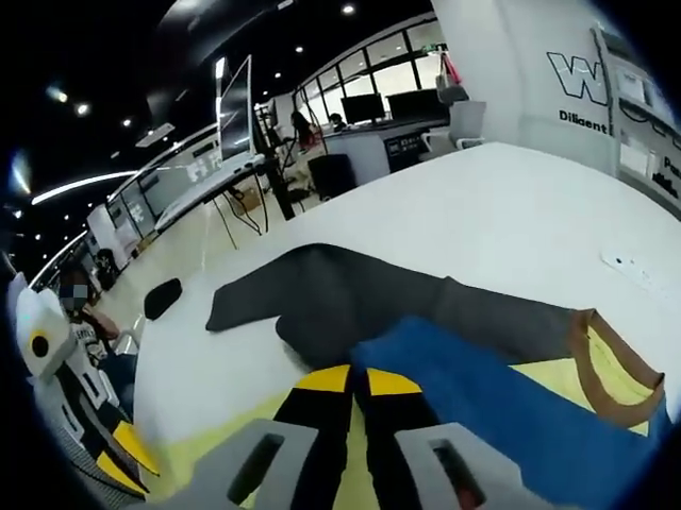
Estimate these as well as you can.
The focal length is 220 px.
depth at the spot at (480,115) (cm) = 132.4
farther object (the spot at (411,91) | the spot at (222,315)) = spot at (411,91)
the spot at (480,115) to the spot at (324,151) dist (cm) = 179.9
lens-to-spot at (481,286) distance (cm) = 17.8
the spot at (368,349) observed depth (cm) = 14.4
